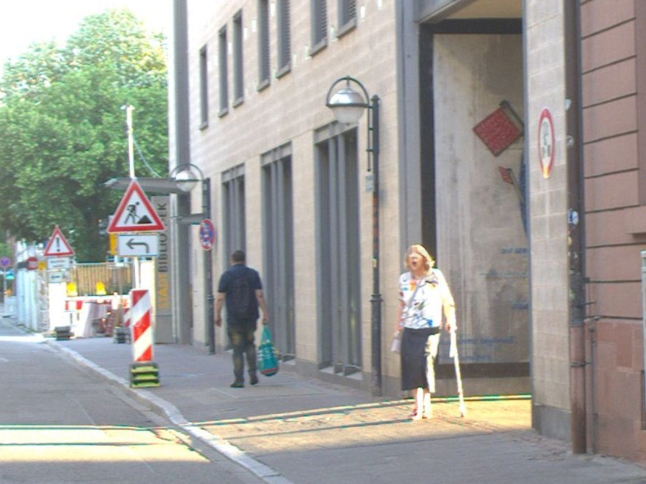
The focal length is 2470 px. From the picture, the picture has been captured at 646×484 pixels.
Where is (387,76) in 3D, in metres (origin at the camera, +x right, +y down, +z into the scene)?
(0.77, -1.97, 29.69)

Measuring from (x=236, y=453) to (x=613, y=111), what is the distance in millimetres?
5110

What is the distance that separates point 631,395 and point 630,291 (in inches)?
31.5

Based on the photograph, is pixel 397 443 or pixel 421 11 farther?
pixel 421 11

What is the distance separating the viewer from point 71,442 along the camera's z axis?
2355cm

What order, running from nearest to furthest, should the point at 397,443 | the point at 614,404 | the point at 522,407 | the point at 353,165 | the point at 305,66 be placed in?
the point at 614,404
the point at 397,443
the point at 522,407
the point at 353,165
the point at 305,66

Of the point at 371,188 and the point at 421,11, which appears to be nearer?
the point at 421,11

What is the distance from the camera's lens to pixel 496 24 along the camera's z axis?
2783 cm

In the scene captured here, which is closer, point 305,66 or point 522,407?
point 522,407

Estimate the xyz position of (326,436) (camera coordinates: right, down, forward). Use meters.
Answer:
(0.04, 1.82, 23.27)

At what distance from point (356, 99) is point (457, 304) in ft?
15.4

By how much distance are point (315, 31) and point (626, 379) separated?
58.0 ft

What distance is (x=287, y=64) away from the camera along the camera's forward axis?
1582 inches

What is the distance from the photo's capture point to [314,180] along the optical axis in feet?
118

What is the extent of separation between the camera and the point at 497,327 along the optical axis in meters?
27.8

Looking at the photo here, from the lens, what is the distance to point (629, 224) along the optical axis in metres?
18.7

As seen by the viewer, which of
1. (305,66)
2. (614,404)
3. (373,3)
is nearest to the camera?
(614,404)

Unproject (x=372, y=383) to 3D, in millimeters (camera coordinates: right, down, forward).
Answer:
(628, 1765, 30996)

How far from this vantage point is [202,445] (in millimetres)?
23145

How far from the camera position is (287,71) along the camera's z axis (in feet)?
127

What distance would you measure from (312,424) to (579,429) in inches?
198

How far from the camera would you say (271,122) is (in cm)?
4111

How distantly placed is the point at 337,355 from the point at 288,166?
258 inches
